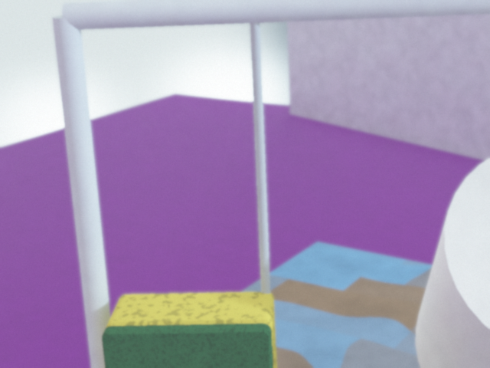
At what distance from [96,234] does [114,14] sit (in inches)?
3.44

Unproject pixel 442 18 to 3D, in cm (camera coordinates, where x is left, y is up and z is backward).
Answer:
(-103.5, 86.3, -447.9)

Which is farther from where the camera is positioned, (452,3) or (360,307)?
(360,307)

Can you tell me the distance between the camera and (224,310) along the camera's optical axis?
33.2 centimetres

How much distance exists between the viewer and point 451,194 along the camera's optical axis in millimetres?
3970

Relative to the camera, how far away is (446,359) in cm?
34.3

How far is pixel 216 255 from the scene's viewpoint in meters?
3.391

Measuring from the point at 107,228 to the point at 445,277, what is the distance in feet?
11.515

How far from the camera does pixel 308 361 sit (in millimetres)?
763

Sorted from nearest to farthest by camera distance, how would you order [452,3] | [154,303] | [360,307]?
1. [452,3]
2. [154,303]
3. [360,307]

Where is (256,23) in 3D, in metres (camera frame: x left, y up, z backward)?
(-0.004, 0.059, -0.313)

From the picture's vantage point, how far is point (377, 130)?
5.051 meters

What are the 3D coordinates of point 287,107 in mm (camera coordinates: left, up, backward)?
(-290, 521, -5849)

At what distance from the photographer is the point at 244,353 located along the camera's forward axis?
0.319 meters

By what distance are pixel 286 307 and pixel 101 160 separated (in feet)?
13.191

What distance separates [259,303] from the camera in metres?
0.337

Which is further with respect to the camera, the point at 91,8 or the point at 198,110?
the point at 198,110

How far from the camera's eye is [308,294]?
0.896 meters

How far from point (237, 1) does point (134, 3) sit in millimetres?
38

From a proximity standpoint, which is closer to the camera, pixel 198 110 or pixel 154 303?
pixel 154 303

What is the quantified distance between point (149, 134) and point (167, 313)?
5.020 m

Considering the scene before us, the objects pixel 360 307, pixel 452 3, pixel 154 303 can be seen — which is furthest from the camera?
pixel 360 307

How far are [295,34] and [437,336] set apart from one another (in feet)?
17.106
